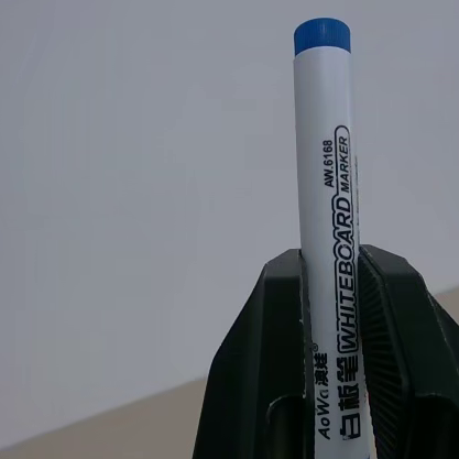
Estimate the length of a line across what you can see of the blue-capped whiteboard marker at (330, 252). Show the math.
Actual size ≈ 1.2 cm
Opposite edges: (302, 254), (359, 251)
Apparent size = √((359 - 302)² + (254 - 251)²) = 57 px
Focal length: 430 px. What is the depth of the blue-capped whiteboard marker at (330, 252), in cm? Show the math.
Depth = focal length · actual size / apparent size = 430 · 1.2 / 57 = 9.1 cm
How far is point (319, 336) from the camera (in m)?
0.09
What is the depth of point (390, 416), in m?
0.06
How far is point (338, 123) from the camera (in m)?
0.09
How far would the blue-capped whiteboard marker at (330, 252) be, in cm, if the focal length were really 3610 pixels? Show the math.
Depth = focal length · actual size / apparent size = 3610 · 1.2 / 57 = 76.0 cm
